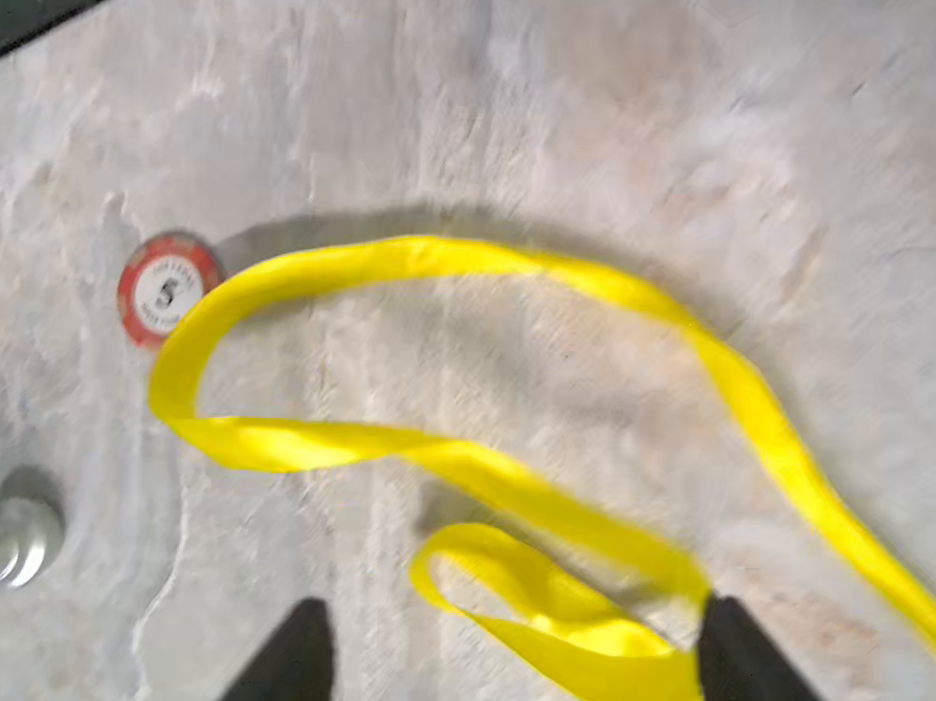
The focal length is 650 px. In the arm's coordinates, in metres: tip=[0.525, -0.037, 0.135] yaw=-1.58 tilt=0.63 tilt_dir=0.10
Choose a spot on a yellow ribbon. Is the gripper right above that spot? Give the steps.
Yellow ribbon: pixel (457, 453)
Going straight down, the gripper lands at: (531, 491)
Error right in the picture ≈ -0.025 m
Error up in the picture ≈ 0.011 m
Picture right, in the arm's axes = (cos(yaw), sin(yaw)) = (cos(-1.58), sin(-1.58)) = (-0.009, -1.000)
Picture up, in the arm's axes = (-sin(yaw), cos(yaw)) = (1.000, -0.009)
Move = error right · picture right + error up · picture up = -0.025 · (-0.009, -1.000) + 0.011 · (1.000, -0.009) = (0.011, 0.025) m
Goal = tip + move = (0.525, -0.037) + (0.011, 0.025) = (0.536, -0.012) m
Distance to move = √(0.011² + 0.025²) = 0.027 m
Lined up (within 0.02 m)? 0.027 ≥ 0.02, so no
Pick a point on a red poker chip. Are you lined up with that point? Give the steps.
Red poker chip: pixel (167, 292)
Going straight down, the gripper lands at: (531, 491)
Error right in the picture ≈ -0.137 m
Error up in the picture ≈ 0.064 m
Picture right, in the arm's axes = (cos(yaw), sin(yaw)) = (cos(-1.58), sin(-1.58)) = (-0.009, -1.000)
Picture up, in the arm's axes = (-sin(yaw), cos(yaw)) = (1.000, -0.009)
Move = error right · picture right + error up · picture up = -0.137 · (-0.009, -1.000) + 0.064 · (1.000, -0.009) = (0.065, 0.136) m
Goal = tip + move = (0.525, -0.037) + (0.065, 0.136) = (0.590, 0.099) m
Distance to move = √(0.065² + 0.136²) = 0.151 m
Lined up (within 0.02 m)? 0.151 ≥ 0.02, so no
